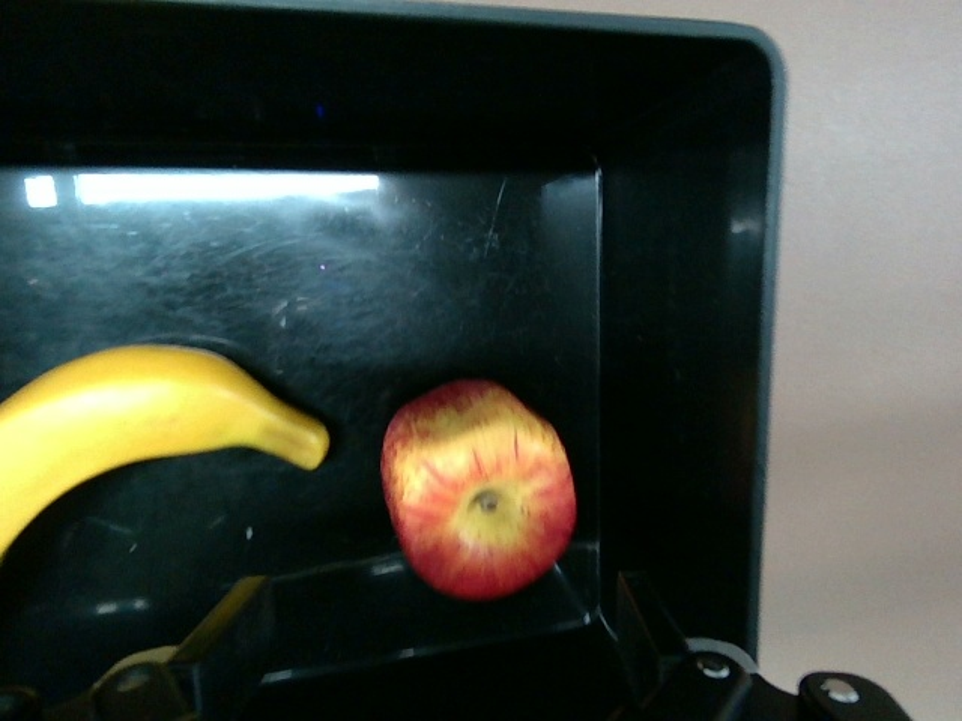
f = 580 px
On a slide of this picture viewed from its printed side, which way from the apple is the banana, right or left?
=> left
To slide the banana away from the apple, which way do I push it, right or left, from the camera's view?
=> left
